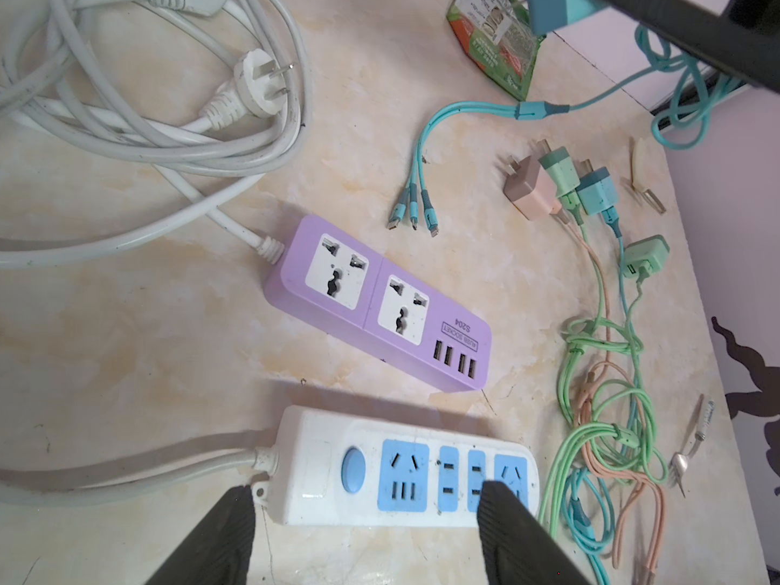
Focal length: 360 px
> Does `assert z(the white power strip at (x=360, y=471)) >= z(the plug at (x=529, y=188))` pass, with z the distance along the camera's optical axis?
no
> If you stuck a marker halfway between the plug and the white power strip at (x=360, y=471), which side of the marker would the plug be on, right or left?
right
> Which way in the image would the plug need to slide to cover the white power strip at (x=360, y=471), left or right?
left
> If a ripple spread out evenly in all directions from the camera, which object would it pass second, the white power strip at (x=360, y=471) or the plug?
the plug
